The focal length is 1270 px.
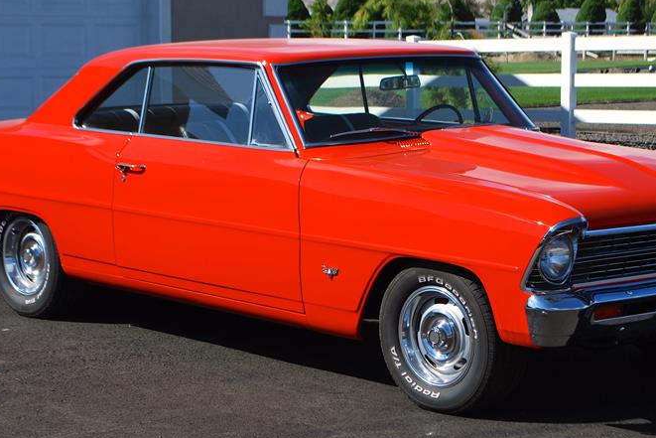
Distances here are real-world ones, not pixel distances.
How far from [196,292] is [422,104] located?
4.92 ft

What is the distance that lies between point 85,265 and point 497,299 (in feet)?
9.03

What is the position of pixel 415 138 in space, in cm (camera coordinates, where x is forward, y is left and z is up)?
(619, -43, 39)

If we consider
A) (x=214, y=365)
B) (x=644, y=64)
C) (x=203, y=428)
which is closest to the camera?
(x=203, y=428)

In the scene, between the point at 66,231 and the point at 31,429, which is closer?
the point at 31,429

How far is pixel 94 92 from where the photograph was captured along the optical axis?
23.3ft

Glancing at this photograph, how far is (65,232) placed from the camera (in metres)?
7.00

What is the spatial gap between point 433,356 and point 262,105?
1.56 meters

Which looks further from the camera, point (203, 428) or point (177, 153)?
point (177, 153)

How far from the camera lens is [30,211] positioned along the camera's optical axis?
7206 mm

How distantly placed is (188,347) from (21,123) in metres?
1.89

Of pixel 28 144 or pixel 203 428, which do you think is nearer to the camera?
pixel 203 428

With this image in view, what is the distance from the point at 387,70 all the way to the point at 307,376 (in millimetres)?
1629

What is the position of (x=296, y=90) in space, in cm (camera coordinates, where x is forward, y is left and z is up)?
(617, 15, 62)

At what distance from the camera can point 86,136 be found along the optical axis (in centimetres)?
697

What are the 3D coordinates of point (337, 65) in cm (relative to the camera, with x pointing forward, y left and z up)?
(637, -5, 77)

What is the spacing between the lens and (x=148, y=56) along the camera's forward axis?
22.8ft

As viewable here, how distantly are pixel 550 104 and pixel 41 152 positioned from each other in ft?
65.6

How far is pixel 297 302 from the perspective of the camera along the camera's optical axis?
19.2ft

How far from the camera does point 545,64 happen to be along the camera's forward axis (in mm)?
45249

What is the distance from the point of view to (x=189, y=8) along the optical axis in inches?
562

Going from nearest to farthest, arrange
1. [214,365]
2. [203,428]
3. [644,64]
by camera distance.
[203,428], [214,365], [644,64]

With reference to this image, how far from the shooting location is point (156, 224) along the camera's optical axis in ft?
21.2
